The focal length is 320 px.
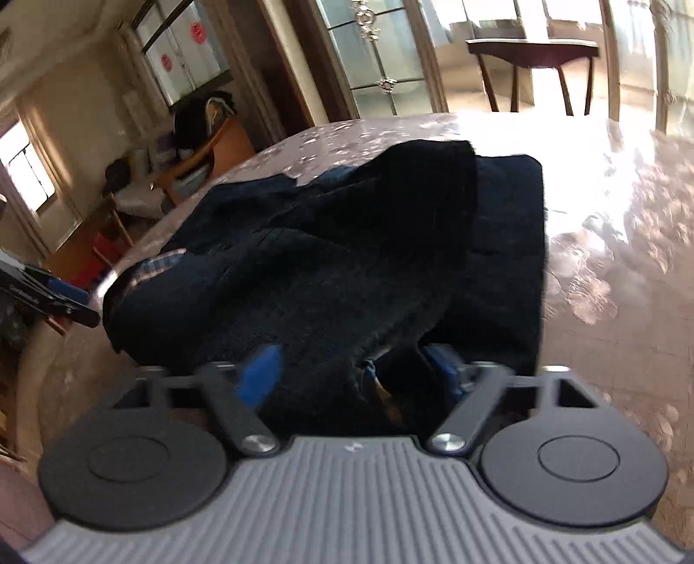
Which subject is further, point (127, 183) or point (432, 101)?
point (127, 183)

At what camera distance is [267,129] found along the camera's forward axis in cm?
278.5

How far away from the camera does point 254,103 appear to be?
8.591ft

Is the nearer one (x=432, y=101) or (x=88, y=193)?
(x=432, y=101)

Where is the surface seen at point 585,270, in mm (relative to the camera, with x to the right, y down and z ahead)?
(175, -5, 199)

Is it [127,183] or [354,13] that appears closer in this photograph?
[354,13]

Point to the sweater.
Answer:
(347, 260)

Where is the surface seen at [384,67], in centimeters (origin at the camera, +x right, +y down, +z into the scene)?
(24.1, -166.3, 217.2)

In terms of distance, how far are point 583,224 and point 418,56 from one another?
2317 mm

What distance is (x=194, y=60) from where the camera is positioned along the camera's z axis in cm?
314.7

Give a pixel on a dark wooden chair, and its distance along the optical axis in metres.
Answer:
[533,57], 0.776 metres

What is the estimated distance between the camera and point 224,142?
2.38m

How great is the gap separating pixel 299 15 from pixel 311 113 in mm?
932

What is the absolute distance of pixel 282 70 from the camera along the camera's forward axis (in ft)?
7.31

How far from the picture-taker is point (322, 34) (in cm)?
212.1

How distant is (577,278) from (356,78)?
108.44 inches

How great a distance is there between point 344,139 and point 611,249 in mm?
489

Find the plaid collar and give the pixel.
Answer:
[160,264]

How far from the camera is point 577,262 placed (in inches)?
8.14

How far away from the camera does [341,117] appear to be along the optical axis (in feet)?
8.65
